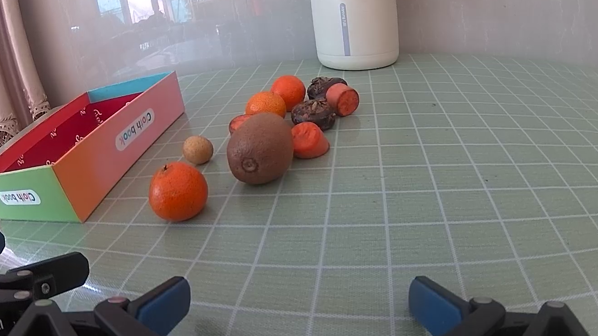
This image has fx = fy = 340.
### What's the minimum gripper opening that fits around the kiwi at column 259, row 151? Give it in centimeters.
approximately 4.7 cm

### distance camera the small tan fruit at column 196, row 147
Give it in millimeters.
approximately 277 mm

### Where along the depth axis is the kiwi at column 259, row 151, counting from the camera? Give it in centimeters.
approximately 22.3 cm

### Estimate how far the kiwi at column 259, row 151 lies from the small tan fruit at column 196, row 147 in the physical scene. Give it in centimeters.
approximately 8.3 cm

